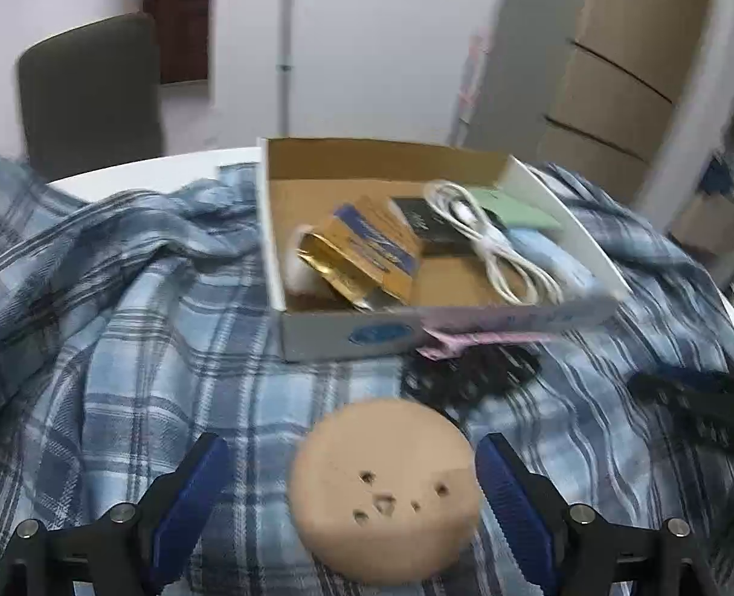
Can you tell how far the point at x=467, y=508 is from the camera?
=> Looks like 0.125 meters.
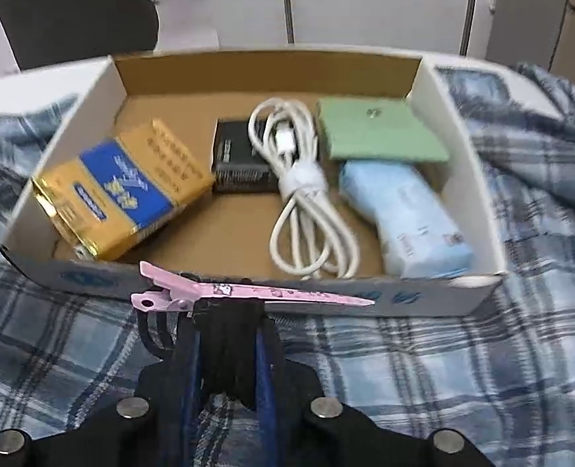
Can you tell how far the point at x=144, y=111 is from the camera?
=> Looks like 0.288 meters.
